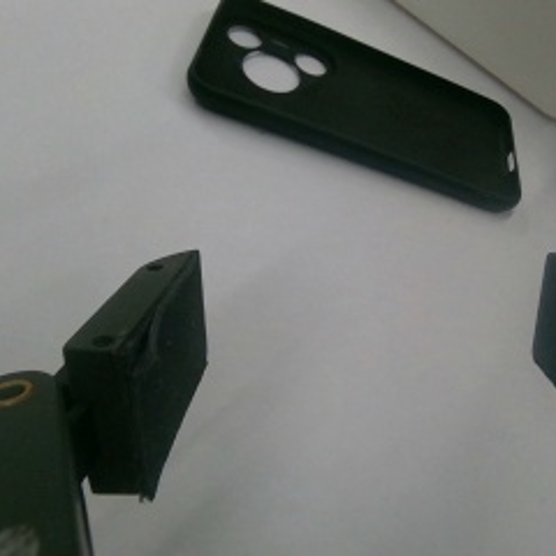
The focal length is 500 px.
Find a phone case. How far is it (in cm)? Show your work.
Location: (376, 110)
Endpoints: (201, 43), (515, 157)
Size in the image = sqrt((515 - 201)^2 + (157 - 43)^2) = 334 px
Actual size ≈ 16.9 cm
Depth = focal length * actual size / size in the image = 500 * 16.9 / 334 = 25.3 cm
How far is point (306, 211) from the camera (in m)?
0.21
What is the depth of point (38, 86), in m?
0.20
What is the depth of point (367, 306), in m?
0.19
